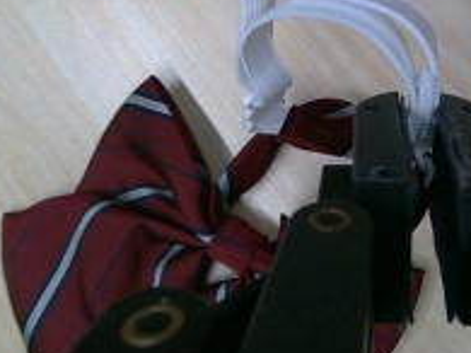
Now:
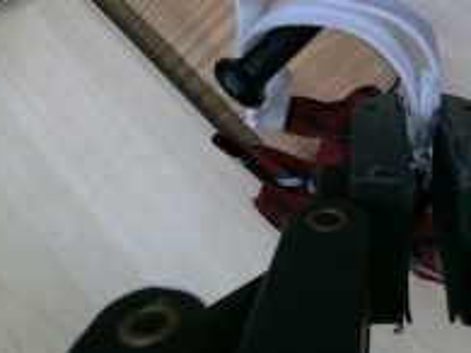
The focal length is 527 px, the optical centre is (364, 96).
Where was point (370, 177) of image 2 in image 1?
on the gripper
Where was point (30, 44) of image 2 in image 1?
out of view
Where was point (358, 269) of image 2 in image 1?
on the gripper
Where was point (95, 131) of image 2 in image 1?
out of view
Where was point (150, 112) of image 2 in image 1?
out of view
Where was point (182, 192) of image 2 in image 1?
out of view
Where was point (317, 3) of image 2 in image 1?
moved
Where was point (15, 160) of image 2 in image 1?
out of view
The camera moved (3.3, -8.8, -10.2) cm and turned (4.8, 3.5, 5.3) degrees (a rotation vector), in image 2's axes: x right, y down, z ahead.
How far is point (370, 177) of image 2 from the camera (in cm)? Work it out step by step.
Match in image 1: it moves with the camera, so can't triangulate
Depth by eye ≈ 7.7 cm
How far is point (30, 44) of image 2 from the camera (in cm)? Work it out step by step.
Match in image 1: out of view, so can't triangulate
Depth by eye ≈ 31.6 cm
